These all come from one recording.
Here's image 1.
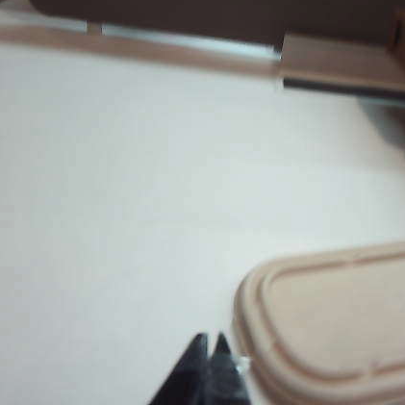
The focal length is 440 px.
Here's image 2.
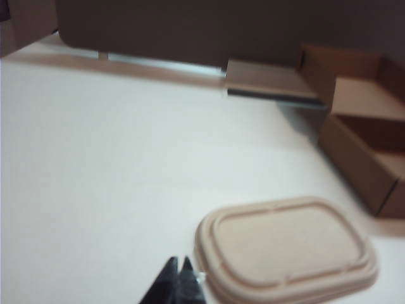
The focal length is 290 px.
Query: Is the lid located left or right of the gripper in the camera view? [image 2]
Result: Right
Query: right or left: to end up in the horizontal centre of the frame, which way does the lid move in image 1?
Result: Left
